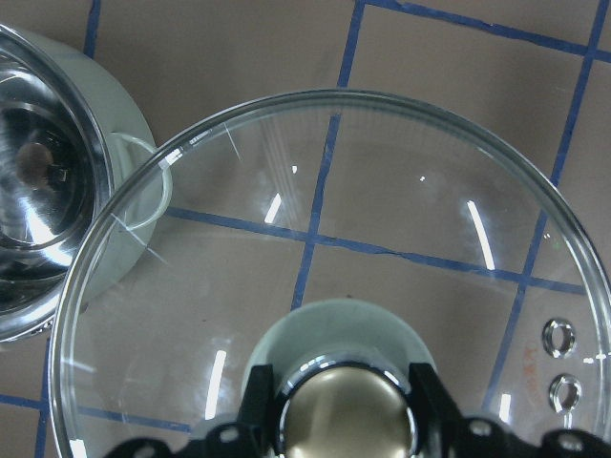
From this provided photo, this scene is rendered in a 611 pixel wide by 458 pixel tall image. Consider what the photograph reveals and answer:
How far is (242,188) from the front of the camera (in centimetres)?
40.3

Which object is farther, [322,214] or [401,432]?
[322,214]

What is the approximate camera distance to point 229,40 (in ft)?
1.39

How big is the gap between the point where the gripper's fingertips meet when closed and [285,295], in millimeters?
282

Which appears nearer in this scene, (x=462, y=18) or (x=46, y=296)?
(x=46, y=296)

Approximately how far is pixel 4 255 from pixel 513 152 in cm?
42.8

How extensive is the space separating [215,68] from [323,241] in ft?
0.66

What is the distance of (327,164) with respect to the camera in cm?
40.0

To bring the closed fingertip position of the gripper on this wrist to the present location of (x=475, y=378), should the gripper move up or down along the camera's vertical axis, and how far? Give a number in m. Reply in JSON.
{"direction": "down", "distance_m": 0.108}

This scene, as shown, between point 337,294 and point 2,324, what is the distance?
0.30 metres

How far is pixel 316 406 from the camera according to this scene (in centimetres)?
13.2

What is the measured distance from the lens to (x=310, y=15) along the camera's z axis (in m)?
0.42

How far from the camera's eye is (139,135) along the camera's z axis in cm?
36.8

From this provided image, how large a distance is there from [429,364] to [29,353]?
469 millimetres

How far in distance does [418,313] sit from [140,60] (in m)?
0.38

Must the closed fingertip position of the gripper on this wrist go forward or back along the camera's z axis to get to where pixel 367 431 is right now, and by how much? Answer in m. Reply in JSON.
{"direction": "back", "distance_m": 0.030}

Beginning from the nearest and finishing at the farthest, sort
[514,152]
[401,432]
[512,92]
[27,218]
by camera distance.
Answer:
1. [401,432]
2. [514,152]
3. [27,218]
4. [512,92]

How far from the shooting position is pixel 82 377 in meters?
0.20

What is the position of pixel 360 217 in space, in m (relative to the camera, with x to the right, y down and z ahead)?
(0.055, -0.012, 0.460)

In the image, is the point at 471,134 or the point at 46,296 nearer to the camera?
the point at 471,134

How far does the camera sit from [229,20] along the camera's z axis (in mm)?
420

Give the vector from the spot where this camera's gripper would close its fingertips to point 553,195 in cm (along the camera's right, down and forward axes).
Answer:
(9.2, -7.2, 2.7)

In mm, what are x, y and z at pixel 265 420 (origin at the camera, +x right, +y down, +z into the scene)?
(-12, 54, 125)

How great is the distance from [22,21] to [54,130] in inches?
4.61

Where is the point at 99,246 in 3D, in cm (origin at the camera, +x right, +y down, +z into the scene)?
(-9.1, 0.8, 19.4)

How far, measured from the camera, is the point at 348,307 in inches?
6.24

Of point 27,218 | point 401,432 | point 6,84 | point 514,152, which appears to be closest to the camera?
point 401,432
